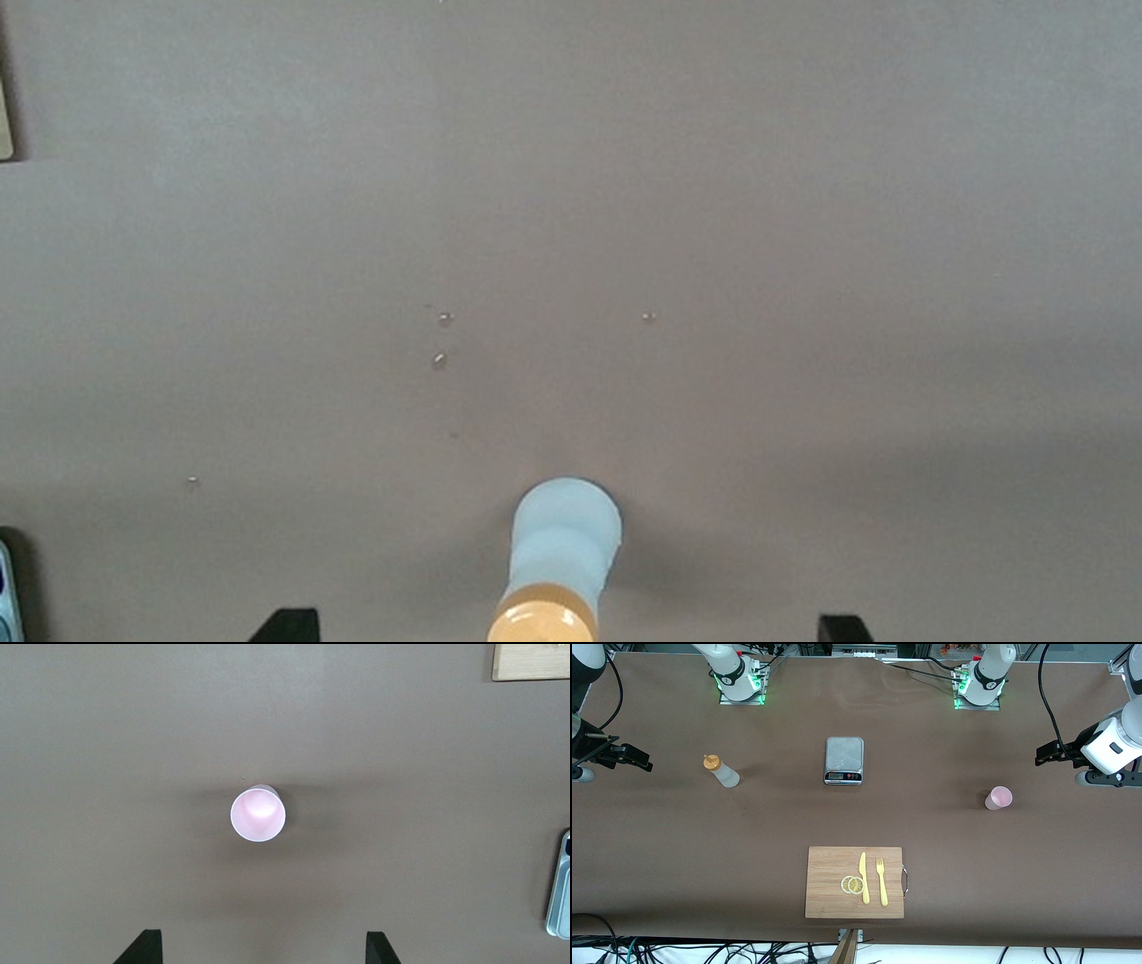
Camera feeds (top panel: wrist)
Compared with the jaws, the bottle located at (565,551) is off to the left.
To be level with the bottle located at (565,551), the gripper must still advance 298 mm.
